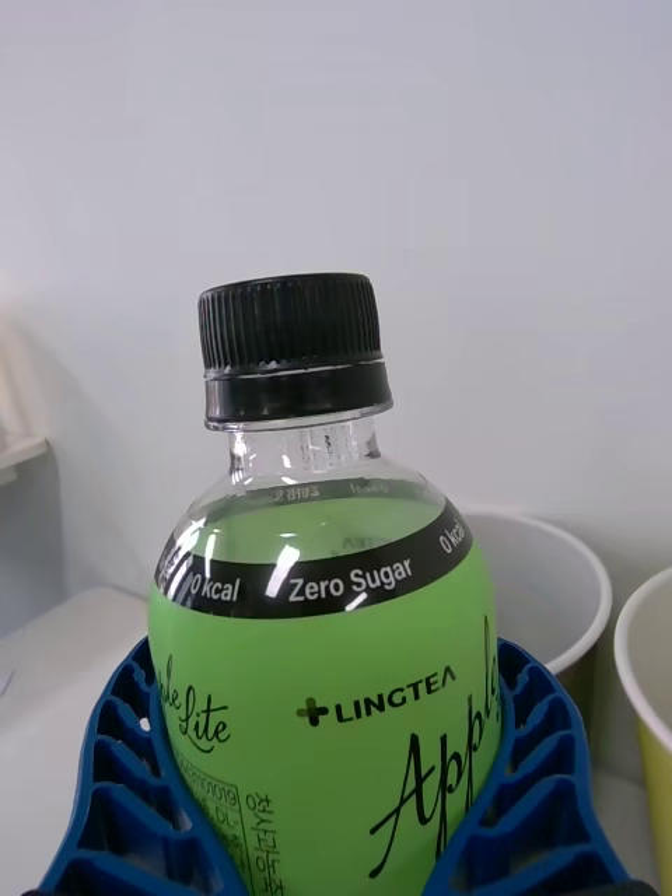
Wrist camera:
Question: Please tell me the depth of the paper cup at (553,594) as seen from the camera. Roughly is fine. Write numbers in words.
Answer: thirty-eight centimetres

